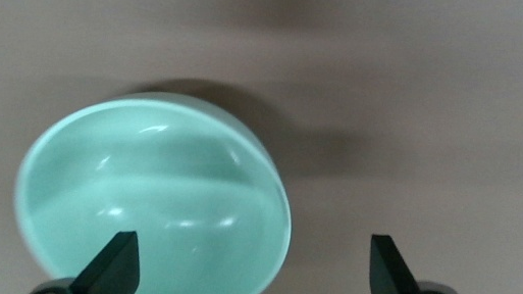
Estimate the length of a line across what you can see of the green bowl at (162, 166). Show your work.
Real size: about 13.8 cm
Opposite edges: (15, 208), (289, 208)
Apparent size = 289 - 15 = 274 px
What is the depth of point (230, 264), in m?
0.23
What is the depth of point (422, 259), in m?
0.27
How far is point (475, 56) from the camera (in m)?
0.21
